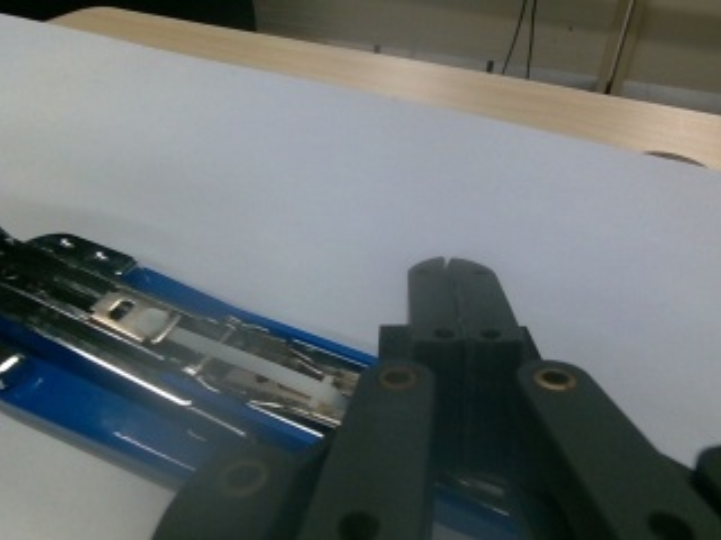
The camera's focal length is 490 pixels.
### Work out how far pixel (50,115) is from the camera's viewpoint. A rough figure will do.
about 0.29 meters

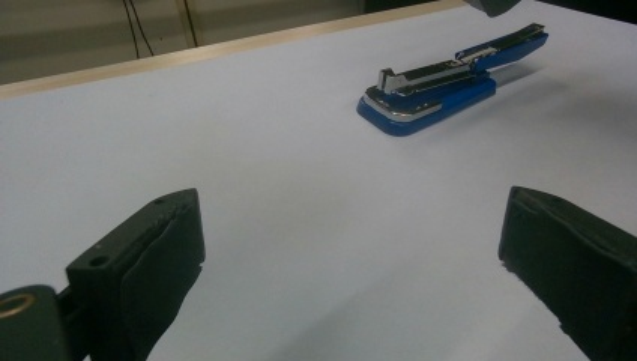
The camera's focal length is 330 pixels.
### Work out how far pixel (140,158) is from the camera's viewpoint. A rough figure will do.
about 0.23 meters

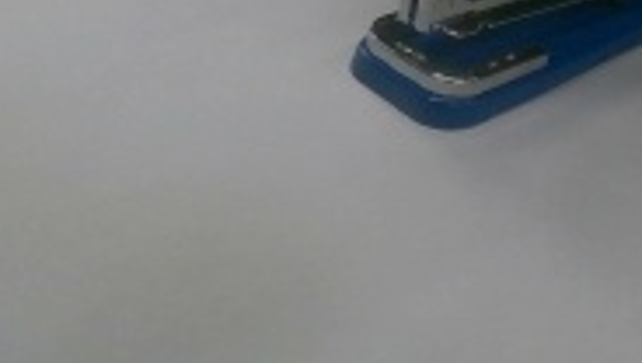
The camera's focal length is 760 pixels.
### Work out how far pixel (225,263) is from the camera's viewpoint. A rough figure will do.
about 0.21 meters

